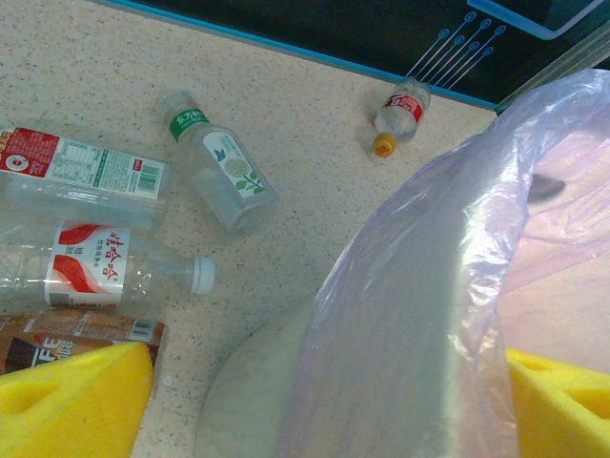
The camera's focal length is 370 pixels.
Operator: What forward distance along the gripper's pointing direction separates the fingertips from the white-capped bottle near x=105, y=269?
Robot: To be level with the white-capped bottle near x=105, y=269, the gripper must still advance 15.4 cm.
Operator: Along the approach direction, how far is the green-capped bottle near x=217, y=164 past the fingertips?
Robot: Only counting the approach direction, the green-capped bottle near x=217, y=164 is forward of the fingertip plane by 26.5 cm.
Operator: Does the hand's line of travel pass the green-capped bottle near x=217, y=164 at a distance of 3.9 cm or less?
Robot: No
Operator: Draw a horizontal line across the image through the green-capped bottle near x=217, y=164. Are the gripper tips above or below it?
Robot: In the image, the gripper tips are below the green-capped bottle near x=217, y=164.
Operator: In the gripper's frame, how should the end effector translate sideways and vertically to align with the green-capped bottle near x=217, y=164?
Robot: In gripper coordinates, pointing the fingers straight at the green-capped bottle near x=217, y=164 calls for a shift of 8.7 cm to the left and 3.1 cm down.
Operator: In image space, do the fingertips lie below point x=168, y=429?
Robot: No.
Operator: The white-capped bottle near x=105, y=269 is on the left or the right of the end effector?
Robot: From the hand's current position, the white-capped bottle near x=105, y=269 is to the left.
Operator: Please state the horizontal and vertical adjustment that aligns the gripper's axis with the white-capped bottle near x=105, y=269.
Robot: To line the gripper up with the white-capped bottle near x=105, y=269 in its own frame, it should move 14.9 cm to the left and 7.5 cm down.
